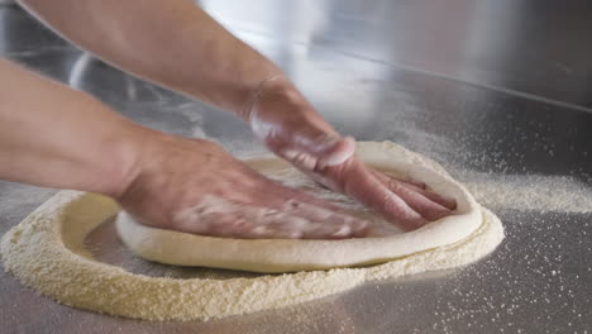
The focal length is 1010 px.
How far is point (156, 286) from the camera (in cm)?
78.2
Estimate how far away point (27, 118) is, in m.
0.749
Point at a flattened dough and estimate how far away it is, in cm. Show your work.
Pixel: (316, 248)
Endpoints: (137, 253), (476, 203)
Size in the image = √((476 − 137)² + (253 − 203)²) = 343 px
Actual size ≈ 28.0 cm
Distance = focal length × actual size ÷ size in the image = 1010 × 28.0 ÷ 343 = 82.4 cm
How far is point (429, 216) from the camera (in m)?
0.892
